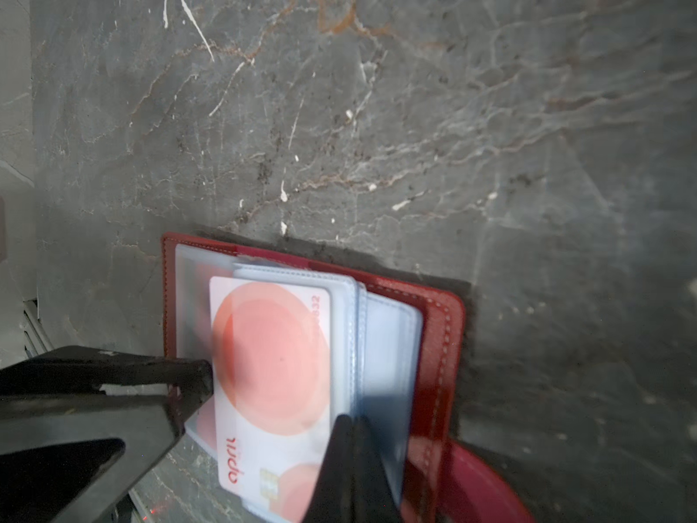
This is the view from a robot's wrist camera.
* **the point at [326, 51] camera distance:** 10 centimetres
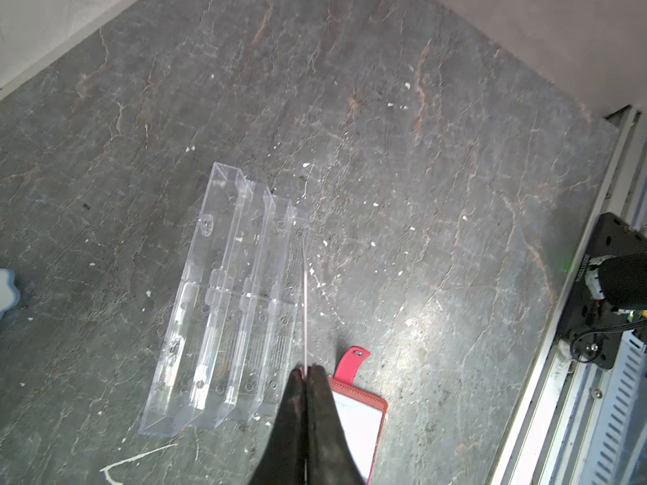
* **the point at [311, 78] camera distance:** 39 centimetres
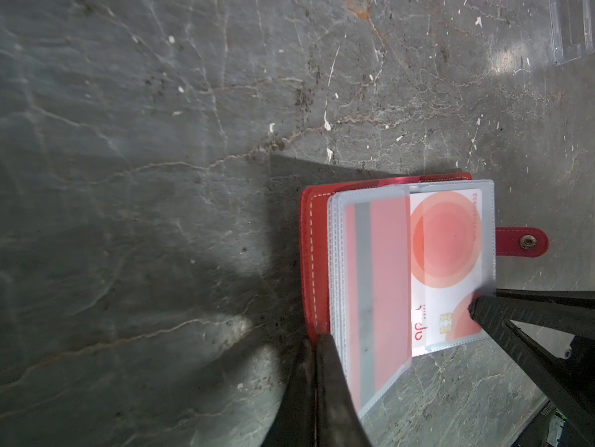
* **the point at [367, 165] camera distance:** 13 centimetres
